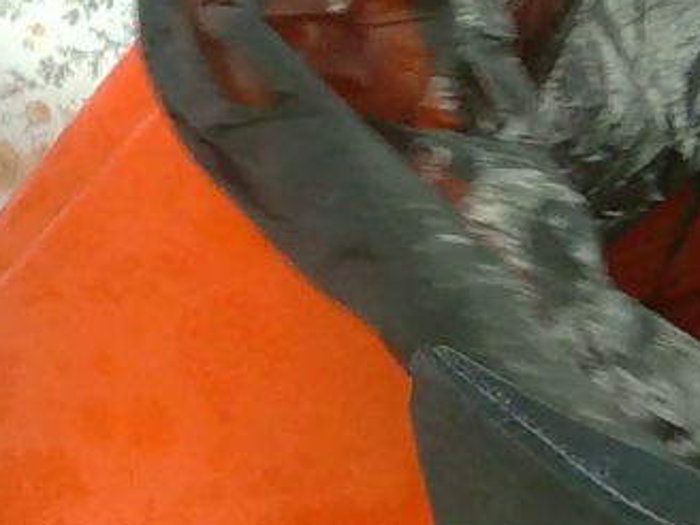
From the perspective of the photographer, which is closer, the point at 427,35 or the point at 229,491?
the point at 427,35

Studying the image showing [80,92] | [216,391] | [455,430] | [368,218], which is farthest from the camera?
[80,92]

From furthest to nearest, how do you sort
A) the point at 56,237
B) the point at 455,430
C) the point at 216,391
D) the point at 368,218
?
1. the point at 56,237
2. the point at 216,391
3. the point at 368,218
4. the point at 455,430

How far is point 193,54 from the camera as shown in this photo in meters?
0.22

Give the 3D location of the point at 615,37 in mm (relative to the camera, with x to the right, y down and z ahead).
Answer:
(91, -79, 340)

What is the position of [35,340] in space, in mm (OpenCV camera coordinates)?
(-135, 34, 378)

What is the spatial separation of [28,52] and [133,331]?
0.37 meters

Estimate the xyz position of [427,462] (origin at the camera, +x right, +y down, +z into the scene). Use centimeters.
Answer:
(1.1, 3.1, 14.7)

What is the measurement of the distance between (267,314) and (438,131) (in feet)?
0.31

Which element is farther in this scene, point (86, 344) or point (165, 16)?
point (86, 344)

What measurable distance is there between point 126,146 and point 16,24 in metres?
0.36

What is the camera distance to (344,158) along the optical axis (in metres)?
0.20

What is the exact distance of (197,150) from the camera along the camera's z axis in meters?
0.22

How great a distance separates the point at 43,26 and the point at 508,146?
519 millimetres

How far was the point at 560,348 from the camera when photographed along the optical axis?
182 mm

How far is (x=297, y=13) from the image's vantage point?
0.21 meters

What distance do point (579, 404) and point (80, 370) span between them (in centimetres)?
23.1

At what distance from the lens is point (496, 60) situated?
0.704 feet

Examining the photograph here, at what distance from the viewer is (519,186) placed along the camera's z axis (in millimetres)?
199

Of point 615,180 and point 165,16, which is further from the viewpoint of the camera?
point 615,180

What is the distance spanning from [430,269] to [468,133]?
3.5cm

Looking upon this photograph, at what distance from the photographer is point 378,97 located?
0.20 m

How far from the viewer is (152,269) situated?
1.016 ft
